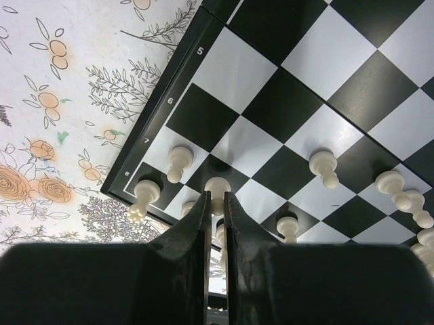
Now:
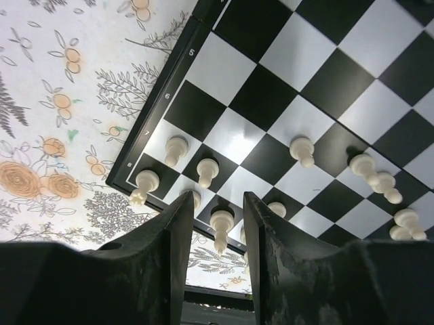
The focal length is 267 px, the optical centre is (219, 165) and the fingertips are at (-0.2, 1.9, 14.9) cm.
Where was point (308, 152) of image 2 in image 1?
[331, 168]
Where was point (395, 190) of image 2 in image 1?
[426, 213]
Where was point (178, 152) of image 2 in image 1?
[182, 165]
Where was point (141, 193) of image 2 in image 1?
[140, 210]
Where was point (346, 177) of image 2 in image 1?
[369, 194]
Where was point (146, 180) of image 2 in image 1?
[145, 192]
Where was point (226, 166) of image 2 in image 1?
[236, 179]
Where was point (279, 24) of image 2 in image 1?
[308, 20]
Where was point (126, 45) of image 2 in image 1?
[121, 37]
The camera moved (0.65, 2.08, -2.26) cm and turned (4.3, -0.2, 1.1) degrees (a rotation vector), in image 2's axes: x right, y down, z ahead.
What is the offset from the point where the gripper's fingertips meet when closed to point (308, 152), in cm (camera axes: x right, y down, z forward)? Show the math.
Same point in image 1: (331, 168)
Lens distortion: small
Corrected for the turn = (331, 168) rotated by (-4.3, 0.2, -1.1) degrees = (333, 186)
Parallax in y = 186 − 152 = 34 px
Pixels from centre = 186 − 165 = 21 px
Depth = (focal length × move down − pixels from centre × move ahead) / parallax = (267 × 2.08 − 21 × (-2.26)) / 34 = (555.36 − (-47.46)) / 34 = 602.82 / 34 = 17.7 cm
Right of the camera = (x − centre x) × depth / focal length = (308 − 219) × 17.7 / 267 = 5.9 cm
Down from the camera = (y − centre y) × depth / focal length = (152 − 165) × 17.7 / 267 = -0.9 cm
From the fingertips = (right, down, depth) − fingertips = (5.9, -0.9, 17.7) − (-0.2, 1.9, 14.9) = (6.1, -2.8, 2.8) cm
Would the fingertips close on that exact spot? no
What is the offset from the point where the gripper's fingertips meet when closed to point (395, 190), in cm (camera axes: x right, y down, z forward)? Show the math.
Same point in image 1: (426, 213)
Lens distortion: small
Corrected for the turn = (426, 213) rotated by (-4.3, 0.2, -1.1) degrees = (432, 230)
Parallax in y = 230 − 190 = 40 px
Pixels from centre = 230 − 165 = 65 px
Depth = (focal length × move down − pixels from centre × move ahead) / parallax = (267 × 2.08 − 65 × (-2.26)) / 40 = (555.36 − (-146.9)) / 40 = 702.26 / 40 = 17.6 cm
Right of the camera ≈ 11.8 cm
Down from the camera ≈ 1.7 cm
From the fingertips = (right, down, depth) − fingertips = (11.8, 1.7, 17.6) − (-0.2, 1.9, 14.9) = (12.0, -0.2, 2.7) cm
Would the fingertips close on that exact spot? no
